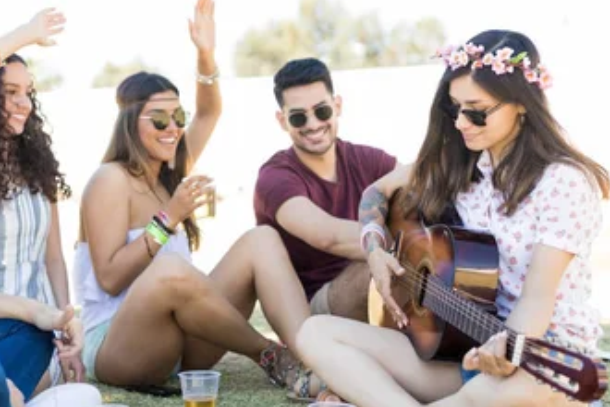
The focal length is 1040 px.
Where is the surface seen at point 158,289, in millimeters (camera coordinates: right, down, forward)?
(-587, 344, 4127)

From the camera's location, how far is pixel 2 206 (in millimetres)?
4099

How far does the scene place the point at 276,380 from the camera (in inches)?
178

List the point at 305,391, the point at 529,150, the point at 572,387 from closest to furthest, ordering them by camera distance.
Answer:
the point at 572,387, the point at 529,150, the point at 305,391

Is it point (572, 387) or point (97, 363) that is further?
point (97, 363)

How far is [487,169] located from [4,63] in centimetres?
202

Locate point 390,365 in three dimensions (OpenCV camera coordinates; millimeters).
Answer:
(293, 556, 3622)

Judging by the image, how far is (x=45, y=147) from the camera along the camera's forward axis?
177 inches

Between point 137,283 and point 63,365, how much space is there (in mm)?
477

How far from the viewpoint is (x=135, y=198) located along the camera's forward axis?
4.64 m

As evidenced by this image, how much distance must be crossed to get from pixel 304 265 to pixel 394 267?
0.99m

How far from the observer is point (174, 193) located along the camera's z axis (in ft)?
15.1

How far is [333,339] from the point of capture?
3616 mm

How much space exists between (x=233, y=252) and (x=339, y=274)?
0.49m

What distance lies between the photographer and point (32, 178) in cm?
432

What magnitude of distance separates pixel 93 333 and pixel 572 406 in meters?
2.18

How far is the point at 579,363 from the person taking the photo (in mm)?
2686

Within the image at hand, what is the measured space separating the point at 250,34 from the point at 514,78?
6959cm

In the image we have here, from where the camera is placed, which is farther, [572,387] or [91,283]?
[91,283]

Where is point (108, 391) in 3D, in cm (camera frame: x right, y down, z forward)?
(-86, 82, 451)

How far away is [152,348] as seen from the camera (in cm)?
431

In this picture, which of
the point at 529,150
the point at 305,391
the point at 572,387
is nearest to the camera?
the point at 572,387
